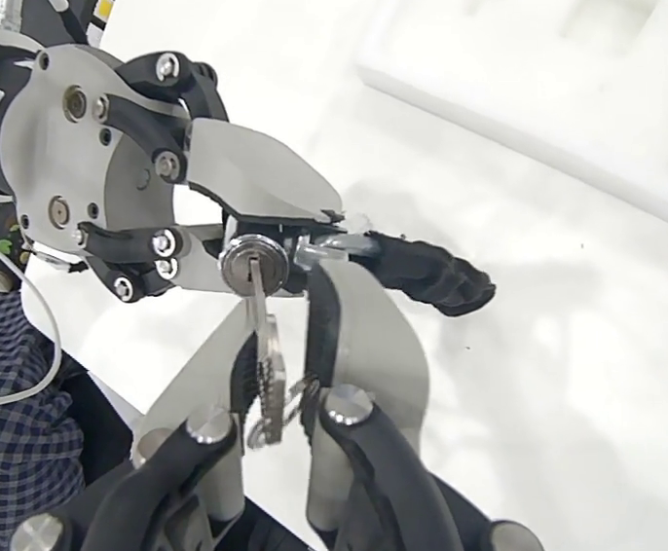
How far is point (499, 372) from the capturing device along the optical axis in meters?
0.375

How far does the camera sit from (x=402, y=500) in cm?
7.1

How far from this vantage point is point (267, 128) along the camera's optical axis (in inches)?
18.55

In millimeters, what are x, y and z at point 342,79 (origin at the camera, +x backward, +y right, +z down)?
(-444, 5, -185)

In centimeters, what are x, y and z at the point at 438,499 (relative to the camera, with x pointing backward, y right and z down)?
(-7.2, 1.6, 3.5)

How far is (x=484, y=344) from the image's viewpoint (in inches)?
15.00

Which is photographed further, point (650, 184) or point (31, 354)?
point (31, 354)

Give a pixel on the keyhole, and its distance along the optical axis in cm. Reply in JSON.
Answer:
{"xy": [255, 266], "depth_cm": 12.6}

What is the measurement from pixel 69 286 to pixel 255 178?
1.779 ft

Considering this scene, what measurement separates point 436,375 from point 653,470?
16.6 centimetres

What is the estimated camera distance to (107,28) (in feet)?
1.876

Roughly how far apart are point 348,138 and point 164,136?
31.9cm

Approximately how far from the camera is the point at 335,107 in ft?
1.461

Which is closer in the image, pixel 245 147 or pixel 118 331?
pixel 245 147

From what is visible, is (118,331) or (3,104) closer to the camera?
(3,104)

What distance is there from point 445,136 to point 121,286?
32.1 centimetres

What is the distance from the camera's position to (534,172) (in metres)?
0.378

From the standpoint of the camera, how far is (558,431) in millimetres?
356
